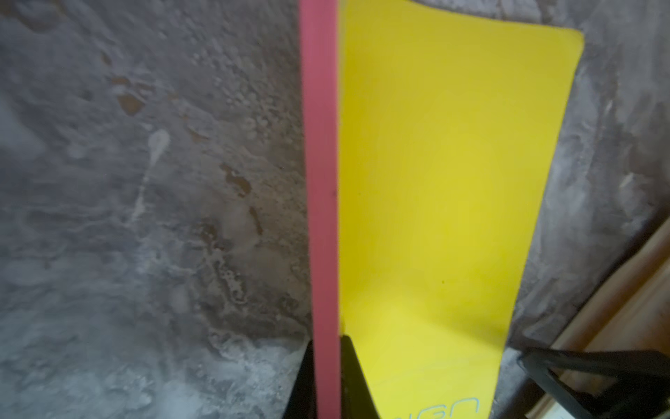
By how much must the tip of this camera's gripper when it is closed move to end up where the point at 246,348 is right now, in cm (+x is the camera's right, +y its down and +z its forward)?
(-3.4, 0.1, 0.1)

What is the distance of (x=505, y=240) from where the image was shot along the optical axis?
0.400 feet

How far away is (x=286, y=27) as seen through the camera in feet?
0.231

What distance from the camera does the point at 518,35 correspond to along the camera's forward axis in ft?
0.307

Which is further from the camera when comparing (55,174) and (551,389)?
(551,389)

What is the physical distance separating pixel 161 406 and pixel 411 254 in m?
0.115

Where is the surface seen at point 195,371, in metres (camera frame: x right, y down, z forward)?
(-0.052, 0.057, 0.091)

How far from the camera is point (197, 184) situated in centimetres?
7.4

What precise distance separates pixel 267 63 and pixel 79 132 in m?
0.053

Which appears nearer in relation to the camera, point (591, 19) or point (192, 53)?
point (192, 53)

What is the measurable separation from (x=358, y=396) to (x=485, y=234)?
0.306ft

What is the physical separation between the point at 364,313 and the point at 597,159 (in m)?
0.160

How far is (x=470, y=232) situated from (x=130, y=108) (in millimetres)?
135

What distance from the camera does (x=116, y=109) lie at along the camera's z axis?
0.063 metres

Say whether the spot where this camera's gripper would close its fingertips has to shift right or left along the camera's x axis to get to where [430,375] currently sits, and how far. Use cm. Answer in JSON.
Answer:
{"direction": "right", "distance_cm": 5.8}

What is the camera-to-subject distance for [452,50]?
0.280 feet

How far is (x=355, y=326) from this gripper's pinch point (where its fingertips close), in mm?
16

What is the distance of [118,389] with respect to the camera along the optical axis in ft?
0.274

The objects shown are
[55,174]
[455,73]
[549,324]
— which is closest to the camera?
[55,174]

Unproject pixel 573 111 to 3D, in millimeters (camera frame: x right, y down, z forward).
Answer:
(124, -49, 119)

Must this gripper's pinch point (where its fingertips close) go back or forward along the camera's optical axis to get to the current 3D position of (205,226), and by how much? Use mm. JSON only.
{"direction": "back", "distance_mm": 17}

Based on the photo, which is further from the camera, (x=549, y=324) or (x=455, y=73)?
(x=549, y=324)

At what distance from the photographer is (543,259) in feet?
0.479

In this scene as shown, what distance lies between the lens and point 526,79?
98 millimetres

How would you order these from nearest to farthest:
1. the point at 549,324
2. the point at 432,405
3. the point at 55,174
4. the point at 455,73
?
1. the point at 55,174
2. the point at 455,73
3. the point at 432,405
4. the point at 549,324

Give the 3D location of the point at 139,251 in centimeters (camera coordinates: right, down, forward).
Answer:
(-6.0, 1.1, 7.4)

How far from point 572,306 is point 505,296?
0.091 meters
